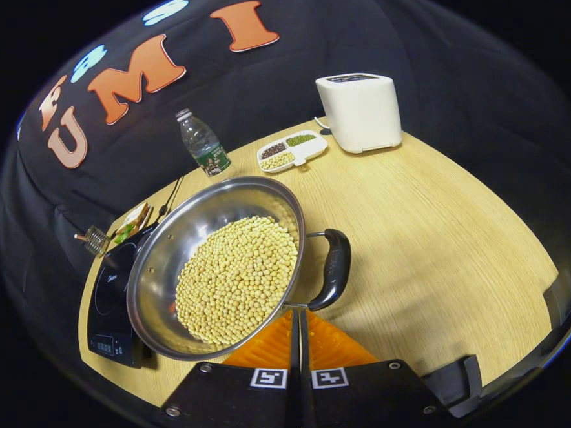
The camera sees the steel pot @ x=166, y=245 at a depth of 29.5 cm.
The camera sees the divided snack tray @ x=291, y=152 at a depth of 41.6 cm.
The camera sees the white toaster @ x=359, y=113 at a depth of 28.6 cm.
